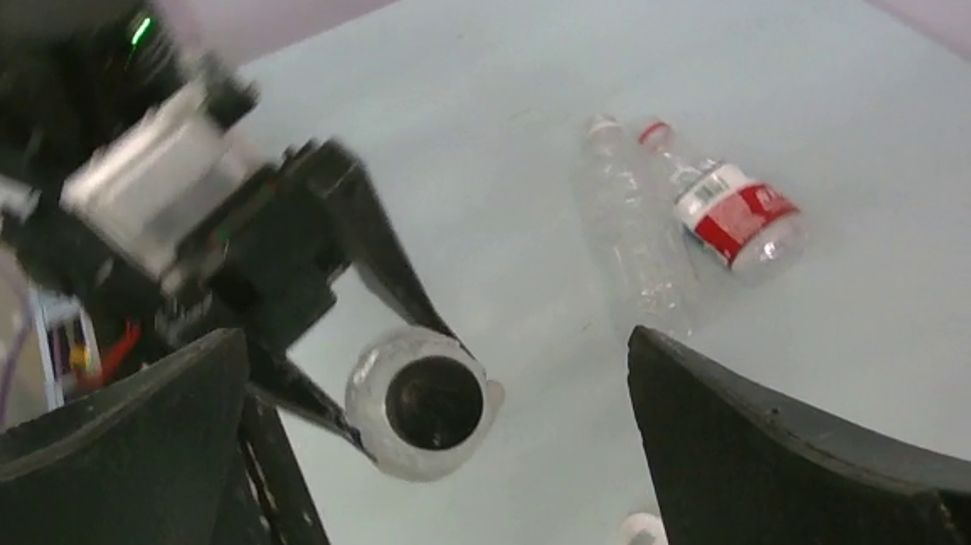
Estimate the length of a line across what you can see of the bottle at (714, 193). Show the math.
True size ≈ 5.8 cm
Edge pixels: (685, 226), (737, 169)
Size in pixels = √((737 - 685)² + (226 - 169)²) = 77 px
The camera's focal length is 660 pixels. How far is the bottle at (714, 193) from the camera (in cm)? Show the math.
Depth = focal length × true size / size in pixels = 660 × 5.8 / 77 = 49.7 cm
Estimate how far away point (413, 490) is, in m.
0.447
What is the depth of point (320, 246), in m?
0.288
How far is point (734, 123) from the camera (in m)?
0.601
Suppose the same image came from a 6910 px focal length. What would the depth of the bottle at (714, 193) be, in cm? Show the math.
Depth = focal length × true size / size in pixels = 6910 × 5.8 / 77 = 520.5 cm
